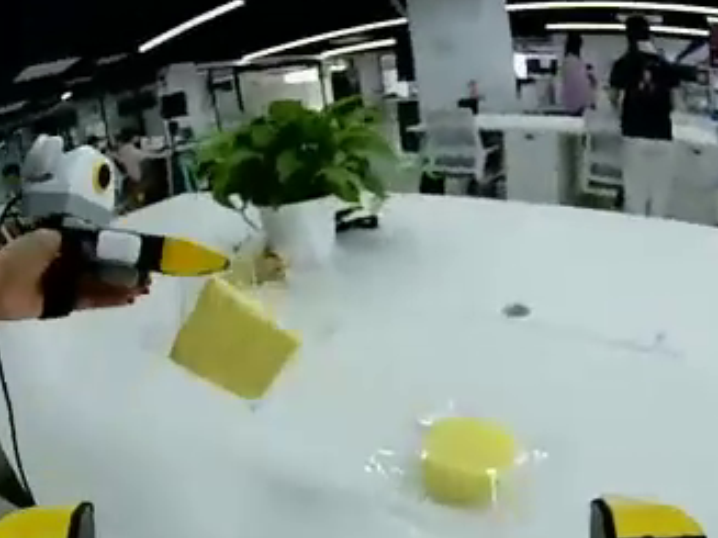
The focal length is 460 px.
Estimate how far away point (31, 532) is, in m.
0.078
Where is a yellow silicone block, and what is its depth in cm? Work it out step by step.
Location: (233, 345)
Opposite edges: (191, 314), (278, 373)
Apparent size = √((278 − 191)² + (373 − 314)²) = 105 px
Physical size ≈ 8.3 cm
Distance = focal length × physical size ÷ apparent size = 460 × 8.3 ÷ 105 = 36.4 cm
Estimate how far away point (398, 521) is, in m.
0.348
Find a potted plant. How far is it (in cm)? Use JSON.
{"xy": [297, 159], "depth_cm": 78.2}
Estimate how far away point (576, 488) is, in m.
0.339
